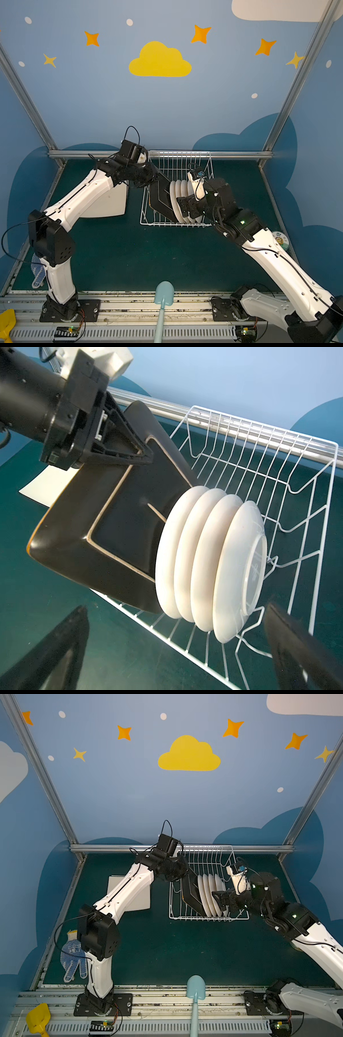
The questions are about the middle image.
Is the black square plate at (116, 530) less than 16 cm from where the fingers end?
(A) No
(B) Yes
B
